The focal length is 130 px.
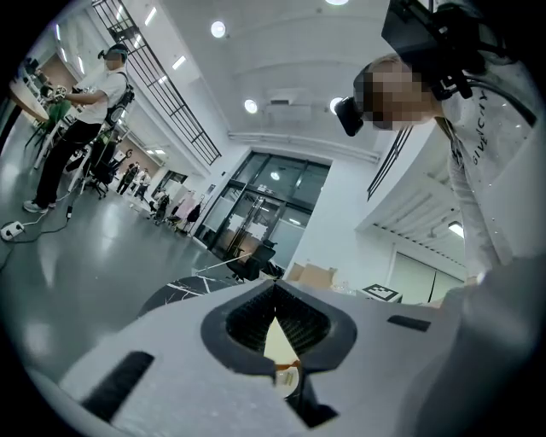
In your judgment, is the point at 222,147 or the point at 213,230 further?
the point at 222,147

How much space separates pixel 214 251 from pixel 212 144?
3.95 metres

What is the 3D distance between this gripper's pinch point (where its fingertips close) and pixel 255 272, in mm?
2325

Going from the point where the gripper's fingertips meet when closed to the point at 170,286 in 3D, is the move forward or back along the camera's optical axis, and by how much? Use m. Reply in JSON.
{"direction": "forward", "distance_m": 0.110}

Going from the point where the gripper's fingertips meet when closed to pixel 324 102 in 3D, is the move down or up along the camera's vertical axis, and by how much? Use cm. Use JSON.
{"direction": "up", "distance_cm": 313.4}

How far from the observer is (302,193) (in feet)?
12.96

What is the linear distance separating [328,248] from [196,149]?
5223 millimetres

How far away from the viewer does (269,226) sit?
3.73 m

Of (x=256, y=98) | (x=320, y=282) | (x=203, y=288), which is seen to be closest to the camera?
(x=203, y=288)

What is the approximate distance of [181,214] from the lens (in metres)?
3.62

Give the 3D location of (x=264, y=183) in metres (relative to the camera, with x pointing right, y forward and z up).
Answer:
(-0.327, 4.389, 1.196)

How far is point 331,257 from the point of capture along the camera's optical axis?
287.3 cm

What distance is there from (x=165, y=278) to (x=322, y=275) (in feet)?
9.82

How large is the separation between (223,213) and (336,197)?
11.742ft

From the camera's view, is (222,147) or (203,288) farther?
(222,147)

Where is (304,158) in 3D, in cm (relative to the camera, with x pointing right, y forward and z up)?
(111.7, 426.5, 209.6)

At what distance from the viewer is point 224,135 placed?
15.300 ft

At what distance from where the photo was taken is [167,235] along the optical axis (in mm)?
2834

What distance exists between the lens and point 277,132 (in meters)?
4.21

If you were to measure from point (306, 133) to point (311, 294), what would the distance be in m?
4.80

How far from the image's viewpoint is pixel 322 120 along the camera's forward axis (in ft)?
10.35

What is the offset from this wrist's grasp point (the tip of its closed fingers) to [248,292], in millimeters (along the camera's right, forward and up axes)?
(-25, -28, 1)

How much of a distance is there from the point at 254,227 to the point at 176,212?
265.4cm

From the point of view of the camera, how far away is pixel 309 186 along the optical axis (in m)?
4.00

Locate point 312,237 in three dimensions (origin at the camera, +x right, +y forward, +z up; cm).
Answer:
(98.7, 314.2, -51.3)

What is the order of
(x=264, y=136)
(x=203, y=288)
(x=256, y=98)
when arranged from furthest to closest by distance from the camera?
1. (x=264, y=136)
2. (x=256, y=98)
3. (x=203, y=288)
